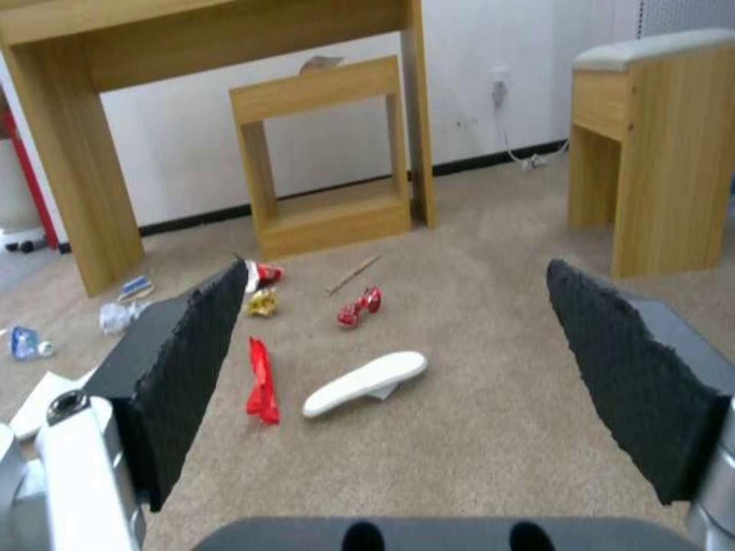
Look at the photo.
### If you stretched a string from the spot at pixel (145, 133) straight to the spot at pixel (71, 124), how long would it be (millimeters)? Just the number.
500

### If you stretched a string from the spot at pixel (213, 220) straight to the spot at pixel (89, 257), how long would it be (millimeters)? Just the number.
643

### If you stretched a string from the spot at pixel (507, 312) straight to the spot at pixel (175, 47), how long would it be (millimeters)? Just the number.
1501

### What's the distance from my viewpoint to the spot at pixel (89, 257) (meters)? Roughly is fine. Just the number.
1.40

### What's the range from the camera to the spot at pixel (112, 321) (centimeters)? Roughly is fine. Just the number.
112

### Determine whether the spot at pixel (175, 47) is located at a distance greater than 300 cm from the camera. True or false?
false

